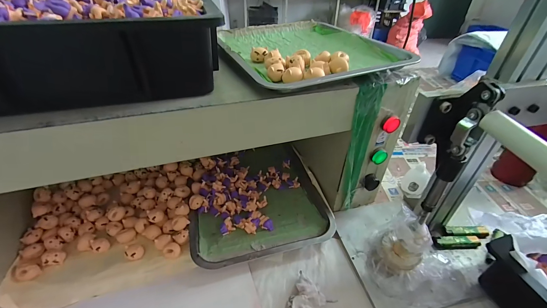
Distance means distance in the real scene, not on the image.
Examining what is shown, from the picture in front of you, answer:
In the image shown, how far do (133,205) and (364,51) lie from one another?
0.527m

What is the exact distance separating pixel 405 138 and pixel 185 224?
1.245 feet

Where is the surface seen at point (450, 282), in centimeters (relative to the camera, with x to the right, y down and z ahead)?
(28.3, 20.6, 40.5)

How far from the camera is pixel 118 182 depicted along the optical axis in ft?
1.827

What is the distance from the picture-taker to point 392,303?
38.4cm

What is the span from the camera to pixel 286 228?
48.3cm

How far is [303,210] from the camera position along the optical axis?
20.33 inches

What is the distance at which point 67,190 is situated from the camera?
1.595 feet

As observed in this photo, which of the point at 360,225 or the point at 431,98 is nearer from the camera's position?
the point at 431,98

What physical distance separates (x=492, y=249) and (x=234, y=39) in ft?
1.831

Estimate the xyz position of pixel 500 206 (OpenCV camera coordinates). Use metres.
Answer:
(0.486, 0.112, 0.543)

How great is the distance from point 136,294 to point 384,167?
0.476 metres

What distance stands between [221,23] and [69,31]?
0.526 ft

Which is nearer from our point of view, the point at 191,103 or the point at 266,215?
the point at 191,103

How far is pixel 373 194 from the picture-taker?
53.0 cm

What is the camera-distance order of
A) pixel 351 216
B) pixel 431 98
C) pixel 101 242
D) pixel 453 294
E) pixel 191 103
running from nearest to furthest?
pixel 431 98 → pixel 191 103 → pixel 453 294 → pixel 101 242 → pixel 351 216

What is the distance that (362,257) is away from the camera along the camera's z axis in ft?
1.451

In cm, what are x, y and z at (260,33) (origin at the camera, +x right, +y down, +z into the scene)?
(-2.7, -25.5, 53.8)

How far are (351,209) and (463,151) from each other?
285mm

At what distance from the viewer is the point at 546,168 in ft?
0.663

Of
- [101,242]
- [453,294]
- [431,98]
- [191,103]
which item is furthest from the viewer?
[101,242]

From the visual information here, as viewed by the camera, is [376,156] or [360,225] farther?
[360,225]

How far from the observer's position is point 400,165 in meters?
0.644
